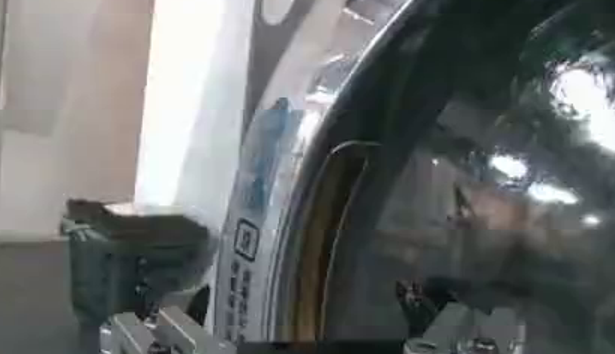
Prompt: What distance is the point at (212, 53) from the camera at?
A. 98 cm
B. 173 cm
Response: B. 173 cm

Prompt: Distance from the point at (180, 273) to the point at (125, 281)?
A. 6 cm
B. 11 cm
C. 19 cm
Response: C. 19 cm

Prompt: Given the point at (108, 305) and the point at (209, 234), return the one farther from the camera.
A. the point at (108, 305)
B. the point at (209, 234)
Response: B. the point at (209, 234)

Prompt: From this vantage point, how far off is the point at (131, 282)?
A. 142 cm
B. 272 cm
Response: A. 142 cm

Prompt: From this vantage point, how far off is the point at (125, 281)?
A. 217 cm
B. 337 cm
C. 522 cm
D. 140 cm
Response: D. 140 cm

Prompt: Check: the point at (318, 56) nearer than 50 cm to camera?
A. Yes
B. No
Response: A. Yes

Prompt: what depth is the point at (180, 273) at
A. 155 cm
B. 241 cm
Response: A. 155 cm

